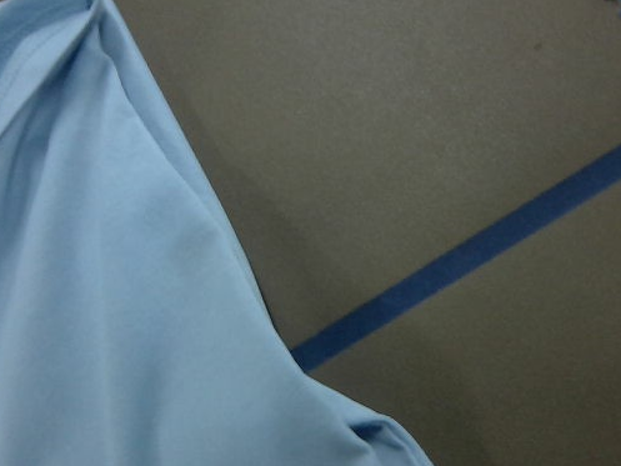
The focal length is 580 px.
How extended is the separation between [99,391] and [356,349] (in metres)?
0.095

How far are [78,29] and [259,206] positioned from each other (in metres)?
0.120

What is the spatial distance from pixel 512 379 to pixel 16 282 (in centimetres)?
19.3

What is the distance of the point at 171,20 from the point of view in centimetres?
25.5

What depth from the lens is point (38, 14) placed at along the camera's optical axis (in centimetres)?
26.7

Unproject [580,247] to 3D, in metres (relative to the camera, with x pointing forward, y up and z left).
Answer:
(0.187, -0.005, -0.090)

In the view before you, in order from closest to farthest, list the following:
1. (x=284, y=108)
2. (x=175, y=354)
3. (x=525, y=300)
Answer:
(x=525, y=300) → (x=175, y=354) → (x=284, y=108)

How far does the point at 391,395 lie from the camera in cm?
19.4

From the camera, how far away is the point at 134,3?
0.865 ft

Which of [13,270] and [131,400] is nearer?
[131,400]

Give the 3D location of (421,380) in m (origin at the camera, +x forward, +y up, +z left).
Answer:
(0.193, -0.050, -0.037)

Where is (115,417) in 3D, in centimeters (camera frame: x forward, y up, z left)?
(20.9, -6.6, 6.9)

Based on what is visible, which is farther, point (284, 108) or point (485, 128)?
point (284, 108)

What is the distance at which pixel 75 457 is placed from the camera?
0.212m

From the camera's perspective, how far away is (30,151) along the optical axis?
0.831ft

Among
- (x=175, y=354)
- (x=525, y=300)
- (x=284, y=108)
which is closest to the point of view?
(x=525, y=300)

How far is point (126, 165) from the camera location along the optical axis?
0.234 m

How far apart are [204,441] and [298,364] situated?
4.0cm

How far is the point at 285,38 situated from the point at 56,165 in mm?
108

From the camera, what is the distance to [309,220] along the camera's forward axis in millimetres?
216

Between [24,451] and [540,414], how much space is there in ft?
0.601

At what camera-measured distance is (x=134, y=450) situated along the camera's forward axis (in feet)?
0.672

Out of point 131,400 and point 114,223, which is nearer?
point 131,400
